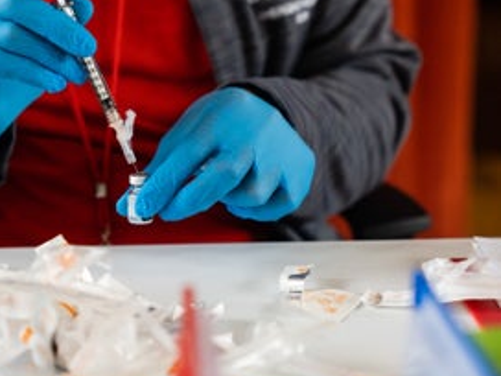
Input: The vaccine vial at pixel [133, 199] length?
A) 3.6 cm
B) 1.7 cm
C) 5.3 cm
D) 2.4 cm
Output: A
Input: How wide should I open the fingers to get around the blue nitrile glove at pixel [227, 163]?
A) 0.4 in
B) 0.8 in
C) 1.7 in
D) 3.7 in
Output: D
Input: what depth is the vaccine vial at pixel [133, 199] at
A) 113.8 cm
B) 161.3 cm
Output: A
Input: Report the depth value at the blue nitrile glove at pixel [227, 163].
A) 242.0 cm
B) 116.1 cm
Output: B
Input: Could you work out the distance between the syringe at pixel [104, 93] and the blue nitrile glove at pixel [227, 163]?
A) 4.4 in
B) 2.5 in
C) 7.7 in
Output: A
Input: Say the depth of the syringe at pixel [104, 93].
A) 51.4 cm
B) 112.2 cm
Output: B
